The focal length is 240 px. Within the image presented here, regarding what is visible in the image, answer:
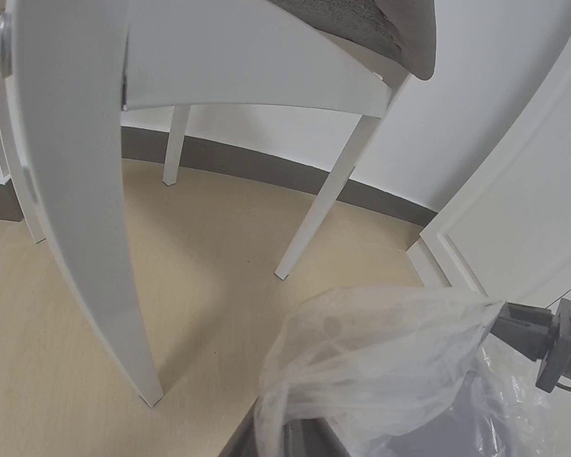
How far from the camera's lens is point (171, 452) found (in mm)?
208

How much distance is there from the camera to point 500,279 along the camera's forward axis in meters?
0.477

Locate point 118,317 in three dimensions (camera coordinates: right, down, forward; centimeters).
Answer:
(-8.4, 4.2, 10.2)

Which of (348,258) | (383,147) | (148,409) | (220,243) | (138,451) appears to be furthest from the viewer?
(383,147)

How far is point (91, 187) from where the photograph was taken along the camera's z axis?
5.9 centimetres

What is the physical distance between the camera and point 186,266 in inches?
17.08

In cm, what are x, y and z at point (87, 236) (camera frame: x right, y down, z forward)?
(-6.5, 0.1, 6.7)

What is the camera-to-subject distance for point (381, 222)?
2.935ft

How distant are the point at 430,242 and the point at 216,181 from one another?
0.668m

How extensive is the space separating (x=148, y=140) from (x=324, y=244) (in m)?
0.544

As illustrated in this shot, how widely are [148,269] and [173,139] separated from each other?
11.91 inches

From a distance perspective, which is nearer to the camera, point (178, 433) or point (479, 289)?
point (178, 433)

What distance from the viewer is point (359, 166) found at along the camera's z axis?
78.7 cm

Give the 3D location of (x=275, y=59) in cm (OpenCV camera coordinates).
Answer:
(-0.4, -6.9, 9.0)

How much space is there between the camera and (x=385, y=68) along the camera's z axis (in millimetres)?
266

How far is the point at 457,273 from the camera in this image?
595 millimetres

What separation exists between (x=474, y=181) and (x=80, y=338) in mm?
948

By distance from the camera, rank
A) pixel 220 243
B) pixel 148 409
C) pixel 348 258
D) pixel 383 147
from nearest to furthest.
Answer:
pixel 148 409, pixel 220 243, pixel 348 258, pixel 383 147

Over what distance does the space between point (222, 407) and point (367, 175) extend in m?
0.784

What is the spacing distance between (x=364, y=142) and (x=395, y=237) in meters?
0.630

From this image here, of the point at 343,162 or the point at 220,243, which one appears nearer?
the point at 343,162

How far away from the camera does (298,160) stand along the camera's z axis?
73.8 centimetres

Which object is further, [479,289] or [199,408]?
[479,289]
